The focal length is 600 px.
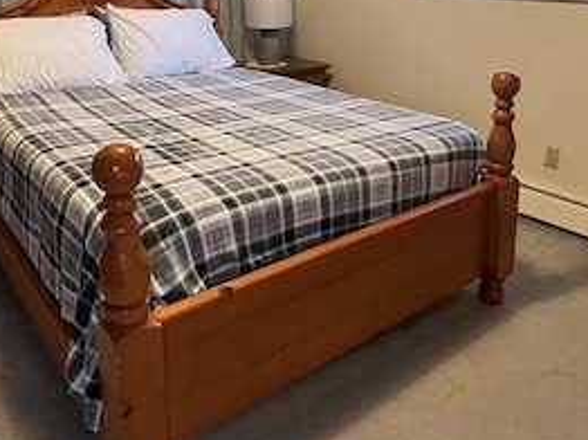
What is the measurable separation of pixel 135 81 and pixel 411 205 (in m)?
1.54

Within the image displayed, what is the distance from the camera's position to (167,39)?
9.38ft

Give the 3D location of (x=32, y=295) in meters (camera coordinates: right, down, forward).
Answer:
(-0.78, 0.21, 1.86)

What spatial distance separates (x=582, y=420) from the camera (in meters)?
1.76

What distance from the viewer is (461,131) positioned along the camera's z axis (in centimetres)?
203

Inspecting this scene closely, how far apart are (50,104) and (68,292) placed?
1.10 meters

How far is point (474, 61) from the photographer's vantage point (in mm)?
3005

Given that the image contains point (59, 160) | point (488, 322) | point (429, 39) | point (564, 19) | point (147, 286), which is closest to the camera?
point (147, 286)

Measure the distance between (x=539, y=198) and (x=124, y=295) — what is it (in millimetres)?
2292

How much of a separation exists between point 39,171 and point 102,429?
70 cm

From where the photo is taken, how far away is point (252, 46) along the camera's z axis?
12.4 ft

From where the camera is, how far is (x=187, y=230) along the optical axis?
1408 mm

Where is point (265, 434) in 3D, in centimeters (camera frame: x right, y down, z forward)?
(-7, 54, 171)

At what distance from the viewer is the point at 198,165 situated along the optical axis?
1.67 meters

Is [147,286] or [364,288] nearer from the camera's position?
[147,286]

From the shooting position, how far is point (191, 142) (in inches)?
73.7

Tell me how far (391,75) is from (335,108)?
1.33m

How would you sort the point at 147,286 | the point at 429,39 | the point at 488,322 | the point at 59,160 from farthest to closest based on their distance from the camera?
the point at 429,39, the point at 488,322, the point at 59,160, the point at 147,286

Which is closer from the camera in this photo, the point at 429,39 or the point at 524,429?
the point at 524,429

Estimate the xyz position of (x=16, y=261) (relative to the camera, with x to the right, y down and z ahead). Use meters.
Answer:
(-0.90, 0.12, 1.99)

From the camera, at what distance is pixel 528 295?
2341 millimetres

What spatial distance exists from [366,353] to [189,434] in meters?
0.71

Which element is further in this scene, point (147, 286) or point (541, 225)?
point (541, 225)
